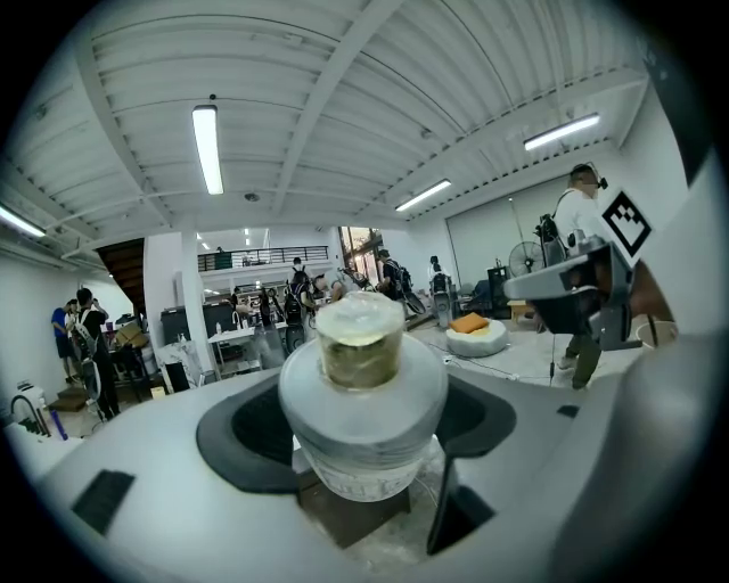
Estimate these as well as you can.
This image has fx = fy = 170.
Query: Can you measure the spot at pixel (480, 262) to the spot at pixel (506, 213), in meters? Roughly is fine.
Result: 1.3 m.
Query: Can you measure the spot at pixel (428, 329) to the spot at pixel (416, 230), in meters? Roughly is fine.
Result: 2.9 m.
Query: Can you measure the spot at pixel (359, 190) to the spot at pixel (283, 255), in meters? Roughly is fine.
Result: 5.2 m.
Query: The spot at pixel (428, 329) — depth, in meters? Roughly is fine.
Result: 3.4 m.
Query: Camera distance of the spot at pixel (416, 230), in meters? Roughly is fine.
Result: 4.8 m.
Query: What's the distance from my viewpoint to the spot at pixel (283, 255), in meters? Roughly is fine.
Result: 6.8 m.
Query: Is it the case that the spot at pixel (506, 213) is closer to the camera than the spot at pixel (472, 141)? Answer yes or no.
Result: No.
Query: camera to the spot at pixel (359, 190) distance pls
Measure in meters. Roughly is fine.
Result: 2.8 m.
